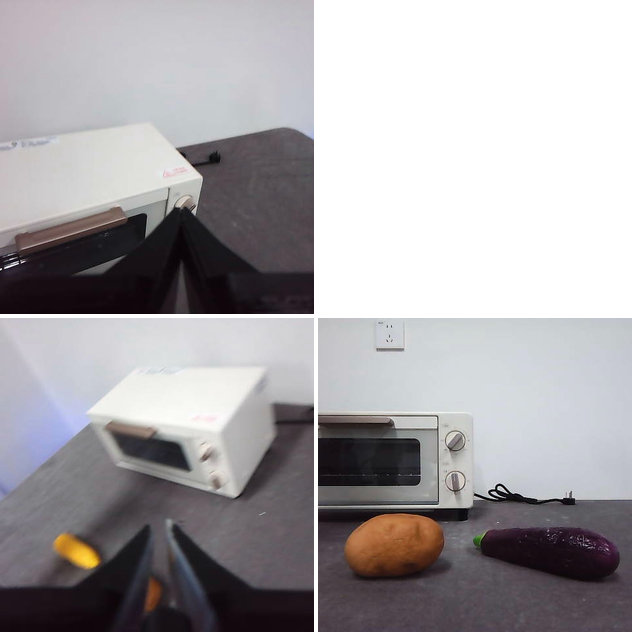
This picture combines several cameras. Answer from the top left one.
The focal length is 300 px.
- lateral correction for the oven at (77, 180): Left
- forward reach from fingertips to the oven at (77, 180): 29.7 cm
